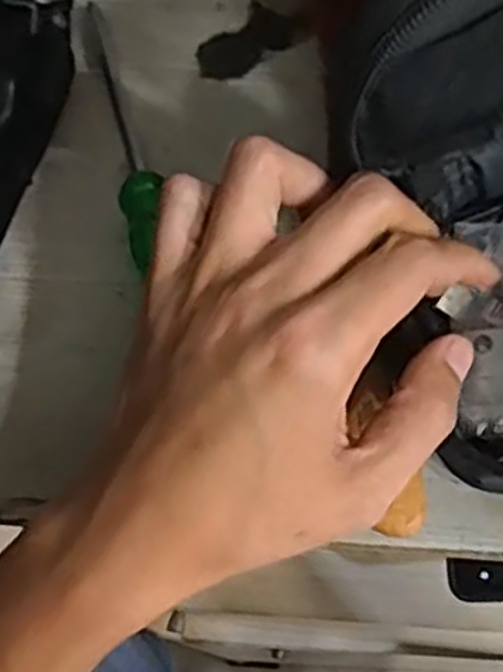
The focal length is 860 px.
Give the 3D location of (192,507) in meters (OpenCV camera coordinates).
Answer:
(-0.018, 0.054, 0.267)

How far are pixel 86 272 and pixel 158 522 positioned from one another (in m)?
0.144

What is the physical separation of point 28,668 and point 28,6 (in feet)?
0.850

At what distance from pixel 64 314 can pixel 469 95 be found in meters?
0.184

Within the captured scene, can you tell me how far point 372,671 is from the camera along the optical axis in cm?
113.5

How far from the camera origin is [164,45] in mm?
421

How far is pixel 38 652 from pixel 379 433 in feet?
0.433

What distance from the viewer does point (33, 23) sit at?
1.266 ft

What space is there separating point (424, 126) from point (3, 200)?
17.8 centimetres

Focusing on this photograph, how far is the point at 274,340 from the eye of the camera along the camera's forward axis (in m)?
0.259

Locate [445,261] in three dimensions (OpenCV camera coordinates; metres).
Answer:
(0.064, -0.024, 0.282)

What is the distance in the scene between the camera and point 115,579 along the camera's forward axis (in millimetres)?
273

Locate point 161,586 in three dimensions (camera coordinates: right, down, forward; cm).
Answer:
(-2.8, 8.0, 27.3)

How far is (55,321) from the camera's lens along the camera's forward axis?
377 mm

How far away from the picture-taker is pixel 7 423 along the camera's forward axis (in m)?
0.362

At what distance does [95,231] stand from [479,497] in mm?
196

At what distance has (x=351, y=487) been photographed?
10.64 inches

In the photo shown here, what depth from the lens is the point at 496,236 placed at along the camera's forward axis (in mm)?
336
